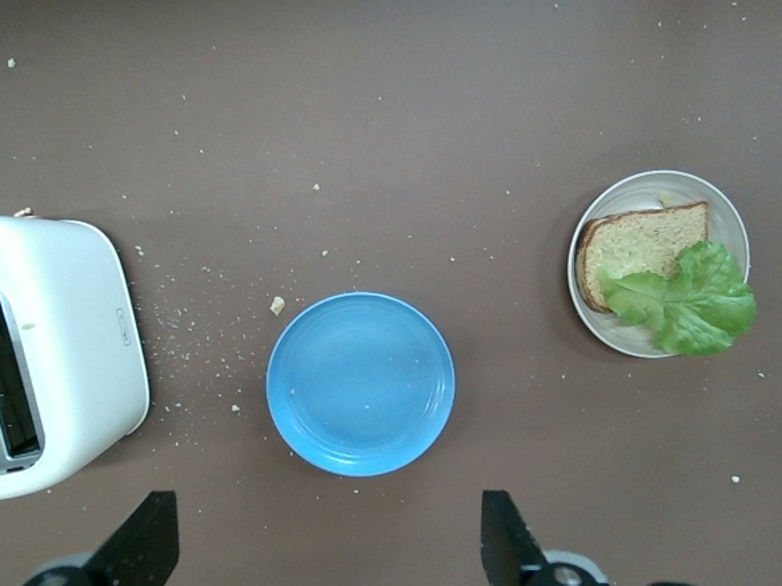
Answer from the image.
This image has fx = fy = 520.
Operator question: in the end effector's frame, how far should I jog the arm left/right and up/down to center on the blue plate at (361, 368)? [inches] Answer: To line the gripper up with the blue plate at (361, 368) in its own frame, it should move 0.3 in to the right and 1.5 in down.
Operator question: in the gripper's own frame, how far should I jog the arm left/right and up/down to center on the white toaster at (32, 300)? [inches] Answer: In the gripper's frame, pointing the fingers straight at the white toaster at (32, 300) calls for a shift of 9.4 in to the left and 1.9 in up.
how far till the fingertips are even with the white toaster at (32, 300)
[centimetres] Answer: Around 22.5 cm to go.
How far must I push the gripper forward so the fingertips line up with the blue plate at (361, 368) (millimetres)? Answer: 391 mm ahead.
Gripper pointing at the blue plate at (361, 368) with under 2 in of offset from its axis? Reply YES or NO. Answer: YES
